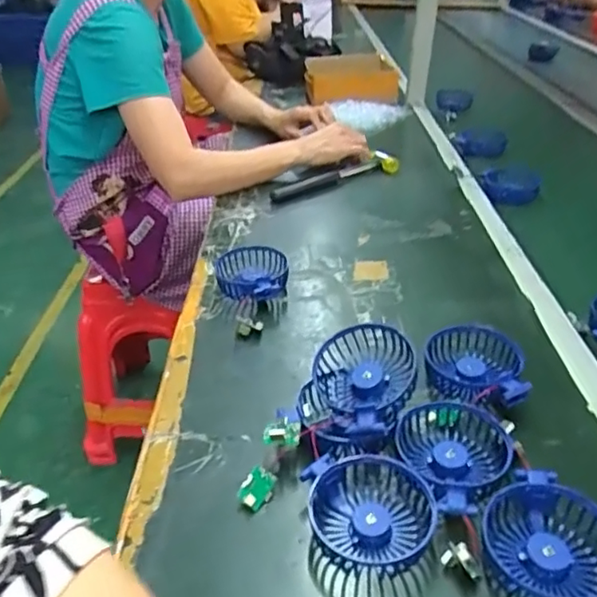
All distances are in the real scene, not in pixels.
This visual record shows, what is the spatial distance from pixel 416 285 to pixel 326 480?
0.319m

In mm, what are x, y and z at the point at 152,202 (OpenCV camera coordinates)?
(-261, -172, 1057)

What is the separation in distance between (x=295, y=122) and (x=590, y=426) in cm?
77.2

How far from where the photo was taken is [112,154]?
1012mm

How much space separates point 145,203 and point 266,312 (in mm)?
480

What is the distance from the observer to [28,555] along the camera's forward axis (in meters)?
0.286

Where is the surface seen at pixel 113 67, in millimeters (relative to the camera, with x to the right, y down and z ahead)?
(-287, -358, 916)

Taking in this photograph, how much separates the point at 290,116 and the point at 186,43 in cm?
26.7

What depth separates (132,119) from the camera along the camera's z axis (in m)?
0.905

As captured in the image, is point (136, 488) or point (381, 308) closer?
point (136, 488)

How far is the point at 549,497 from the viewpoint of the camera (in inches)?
16.72

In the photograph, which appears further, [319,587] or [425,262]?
[425,262]

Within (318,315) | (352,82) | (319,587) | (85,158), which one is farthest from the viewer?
(352,82)

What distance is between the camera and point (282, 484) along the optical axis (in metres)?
0.478

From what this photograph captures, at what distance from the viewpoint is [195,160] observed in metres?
0.888

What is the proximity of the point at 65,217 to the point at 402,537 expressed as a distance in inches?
34.52

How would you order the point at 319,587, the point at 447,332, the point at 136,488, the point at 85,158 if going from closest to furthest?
the point at 319,587, the point at 136,488, the point at 447,332, the point at 85,158

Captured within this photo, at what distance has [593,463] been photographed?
47.8cm

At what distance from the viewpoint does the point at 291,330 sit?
64.6cm

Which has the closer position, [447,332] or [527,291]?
[447,332]

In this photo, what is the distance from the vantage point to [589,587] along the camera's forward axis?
38.6cm

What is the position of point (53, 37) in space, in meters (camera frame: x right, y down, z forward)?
(-0.394, -0.421, 0.951)

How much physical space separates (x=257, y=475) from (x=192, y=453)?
0.073 metres
